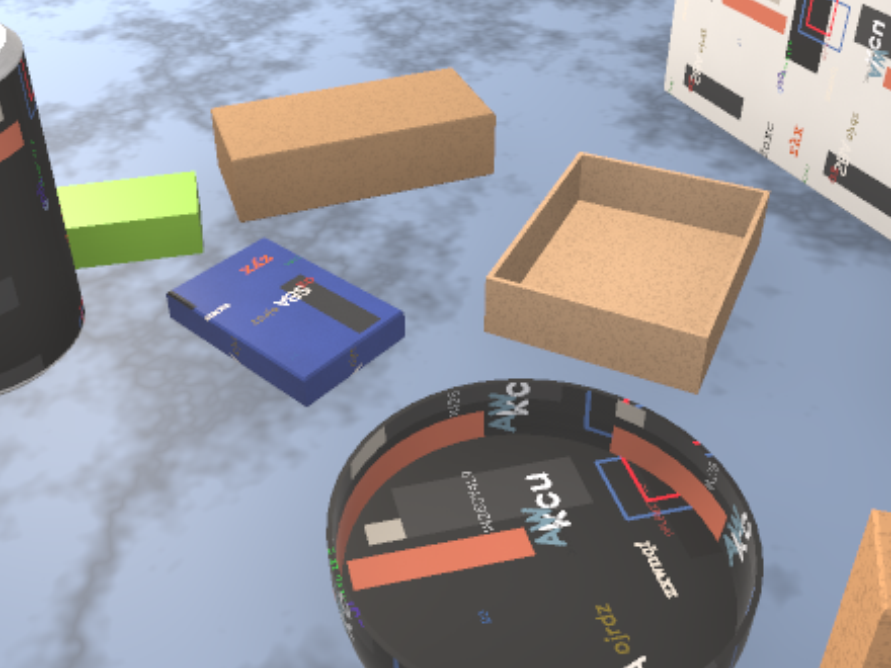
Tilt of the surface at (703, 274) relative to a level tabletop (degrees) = 0
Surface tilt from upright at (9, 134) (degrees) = 0
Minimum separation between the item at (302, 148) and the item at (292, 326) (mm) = 30
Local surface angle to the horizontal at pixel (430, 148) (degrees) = 90
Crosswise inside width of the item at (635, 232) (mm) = 69
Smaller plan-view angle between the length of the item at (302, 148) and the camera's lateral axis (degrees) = 20
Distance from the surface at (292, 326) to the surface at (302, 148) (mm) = 94
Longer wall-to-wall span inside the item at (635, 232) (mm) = 91
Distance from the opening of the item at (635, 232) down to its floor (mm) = 21
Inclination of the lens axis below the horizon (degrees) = 39
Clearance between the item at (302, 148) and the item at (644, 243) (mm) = 38
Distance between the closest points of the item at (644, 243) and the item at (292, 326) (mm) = 27
